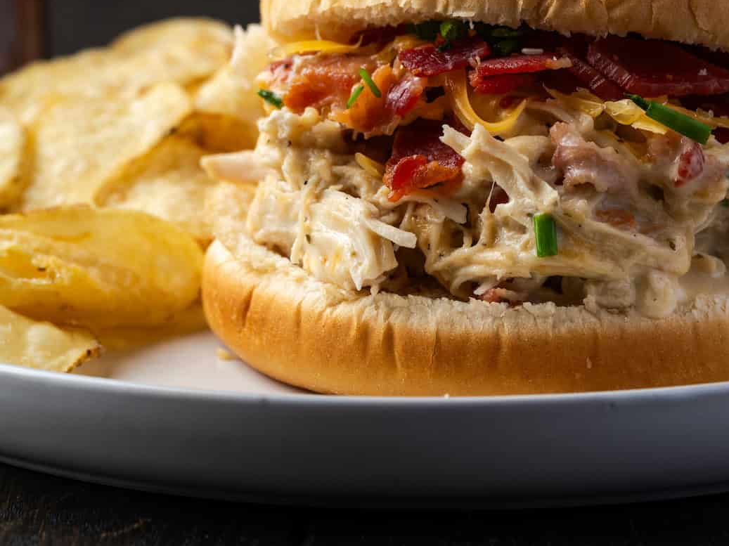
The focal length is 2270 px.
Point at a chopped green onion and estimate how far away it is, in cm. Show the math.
Pixel: (674, 119)
Edge pixels: (629, 96), (710, 137)
Apparent size = sqrt((710 - 629)**2 + (137 - 96)**2) = 91 px
Real size ~ 1.6 cm
Distance = focal length * real size / apparent size = 2270 * 1.6 / 91 = 39.9 cm
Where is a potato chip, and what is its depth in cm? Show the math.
Pixel: (96, 140)
Edge pixels: (23, 195), (183, 90)
Apparent size = sqrt((183 - 23)**2 + (195 - 90)**2) = 191 px
Real size ~ 4.4 cm
Distance = focal length * real size / apparent size = 2270 * 4.4 / 191 = 52.3 cm
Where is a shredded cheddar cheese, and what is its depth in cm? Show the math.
Pixel: (471, 112)
Edge pixels: (444, 83), (512, 127)
Apparent size = sqrt((512 - 444)**2 + (127 - 83)**2) = 81 px
Real size ~ 1.5 cm
Distance = focal length * real size / apparent size = 2270 * 1.5 / 81 = 42.0 cm
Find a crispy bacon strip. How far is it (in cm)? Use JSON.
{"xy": [661, 69], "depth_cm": 41.5}
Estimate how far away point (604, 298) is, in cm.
40.3
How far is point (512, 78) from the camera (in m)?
0.414
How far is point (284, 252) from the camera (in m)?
0.439
